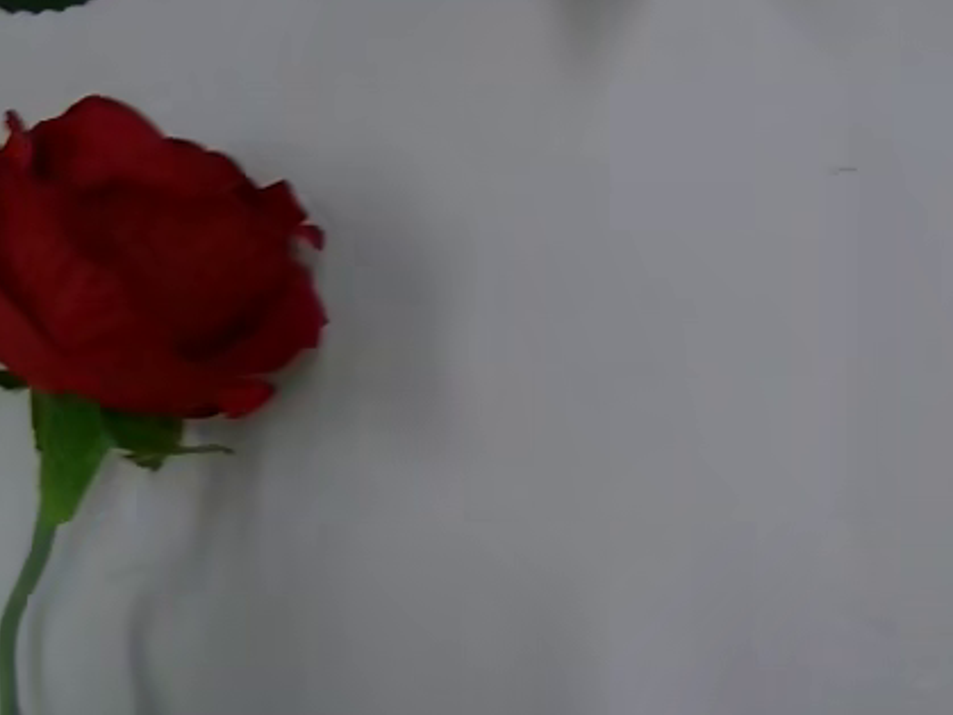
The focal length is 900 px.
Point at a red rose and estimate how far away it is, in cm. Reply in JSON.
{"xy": [103, 251], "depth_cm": 16.7}
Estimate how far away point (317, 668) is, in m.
0.224
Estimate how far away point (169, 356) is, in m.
0.175
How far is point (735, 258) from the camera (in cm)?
20.3
